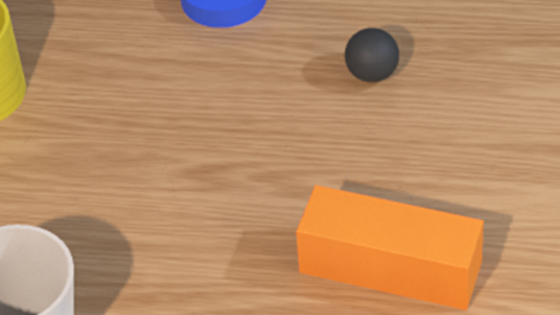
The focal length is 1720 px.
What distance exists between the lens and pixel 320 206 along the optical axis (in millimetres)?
1200

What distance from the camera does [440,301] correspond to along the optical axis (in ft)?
3.919

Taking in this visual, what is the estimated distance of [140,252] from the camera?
124.4cm

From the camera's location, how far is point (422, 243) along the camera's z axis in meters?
1.173

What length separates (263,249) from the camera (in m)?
1.239

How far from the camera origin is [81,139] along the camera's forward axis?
132.0 cm

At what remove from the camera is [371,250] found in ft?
3.861
